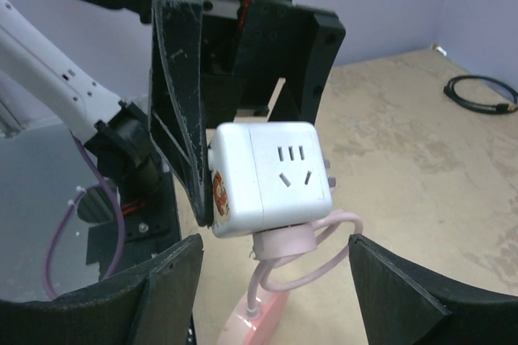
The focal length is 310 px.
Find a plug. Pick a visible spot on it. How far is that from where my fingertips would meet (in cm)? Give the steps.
Where the fingertips would meet: at (275, 232), depth ≈ 14.8 cm
Plug: at (266, 164), depth ≈ 16.0 cm
Forward = object depth - fingertip depth = 16.0 - 14.8 = 1.2 cm
Right of the fingertips ≈ -0.5 cm
Down from the fingertips ≈ -3.2 cm
Distance = √(forward² + right² + down²) = √(1.2² + (-0.5)² + (-3.2)²) = 3.5 cm
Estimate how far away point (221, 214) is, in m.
0.16
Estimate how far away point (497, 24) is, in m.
0.68
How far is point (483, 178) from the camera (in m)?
0.51
